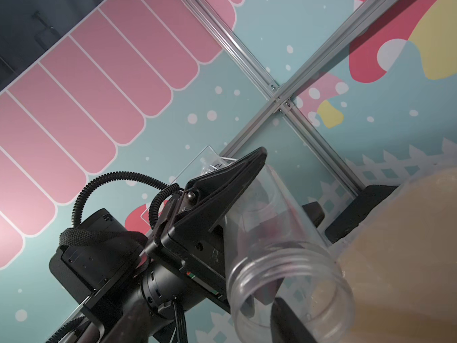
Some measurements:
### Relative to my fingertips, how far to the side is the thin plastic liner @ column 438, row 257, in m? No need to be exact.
right 0.22

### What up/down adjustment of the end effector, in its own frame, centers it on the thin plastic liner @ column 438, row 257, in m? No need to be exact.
down 0.06

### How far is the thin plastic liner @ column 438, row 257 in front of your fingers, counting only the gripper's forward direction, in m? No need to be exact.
0.10

